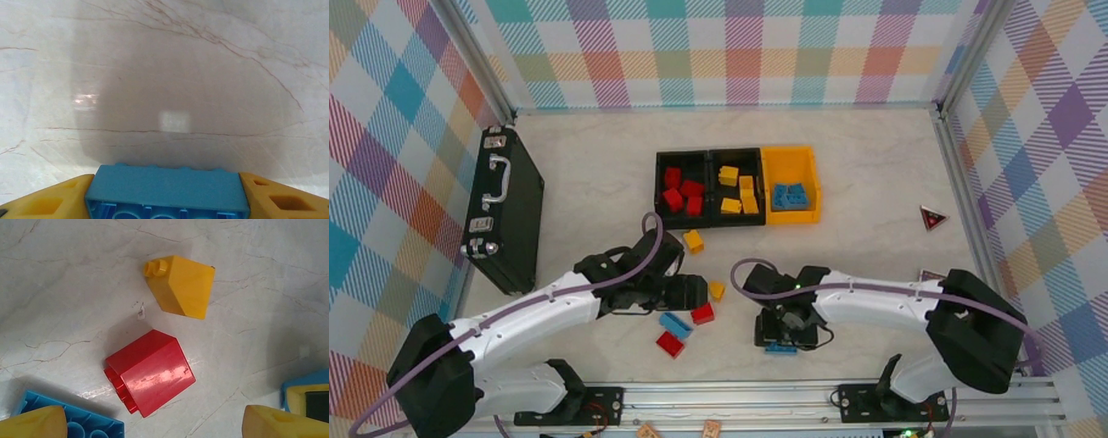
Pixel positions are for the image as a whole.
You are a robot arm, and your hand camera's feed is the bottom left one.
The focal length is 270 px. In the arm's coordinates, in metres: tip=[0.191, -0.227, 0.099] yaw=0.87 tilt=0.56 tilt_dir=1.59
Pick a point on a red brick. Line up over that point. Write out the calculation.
Red brick: at (150, 372)
Where the gripper would land: (96, 364)
Error right in the picture ~ 0.023 m
Error up in the picture ~ 0.001 m
Picture right, in the arm's axes = (cos(yaw), sin(yaw)) = (cos(0.87), sin(0.87)) = (0.645, 0.764)
Picture up, in the arm's axes = (-sin(yaw), cos(yaw)) = (-0.764, 0.645)
Move = error right * picture right + error up * picture up = 0.023 * (0.645, 0.764) + 0.001 * (-0.764, 0.645) = (0.014, 0.018) m
Goal = tip + move = (0.191, -0.227) + (0.014, 0.018) = (0.205, -0.209) m
Length of the move = sqrt(0.014**2 + 0.018**2) = 0.023 m
Already lined up (within 0.02 m)? 0.023 >= 0.02, so no
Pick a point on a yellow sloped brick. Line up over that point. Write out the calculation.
Yellow sloped brick: at (181, 284)
Where the gripper would land: (96, 364)
Error right in the picture ~ 0.042 m
Error up in the picture ~ 0.048 m
Picture right, in the arm's axes = (cos(yaw), sin(yaw)) = (cos(0.87), sin(0.87)) = (0.645, 0.764)
Picture up, in the arm's axes = (-sin(yaw), cos(yaw)) = (-0.764, 0.645)
Move = error right * picture right + error up * picture up = 0.042 * (0.645, 0.764) + 0.048 * (-0.764, 0.645) = (-0.010, 0.063) m
Goal = tip + move = (0.191, -0.227) + (-0.010, 0.063) = (0.181, -0.164) m
Length of the move = sqrt((-0.010)**2 + 0.063**2) = 0.064 m
Already lined up (within 0.02 m)? 0.064 >= 0.02, so no
